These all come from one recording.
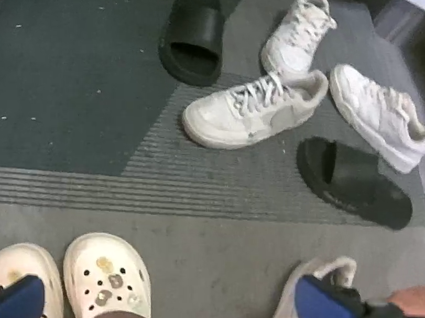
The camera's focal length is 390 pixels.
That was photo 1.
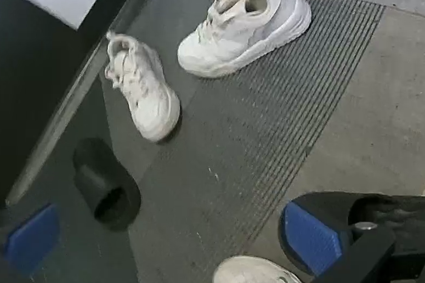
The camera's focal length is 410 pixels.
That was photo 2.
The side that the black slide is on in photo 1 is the right.
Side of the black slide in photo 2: left.
